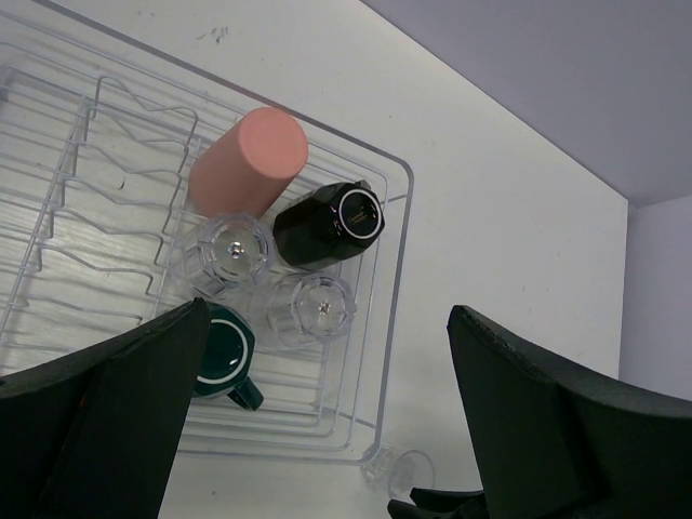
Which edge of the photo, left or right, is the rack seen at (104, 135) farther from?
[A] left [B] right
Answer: [B] right
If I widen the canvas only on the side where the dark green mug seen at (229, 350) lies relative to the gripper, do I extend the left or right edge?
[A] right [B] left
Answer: [B] left
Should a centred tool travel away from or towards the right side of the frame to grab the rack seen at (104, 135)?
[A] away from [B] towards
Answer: [A] away from
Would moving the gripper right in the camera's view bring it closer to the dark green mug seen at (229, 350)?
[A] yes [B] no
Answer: [B] no
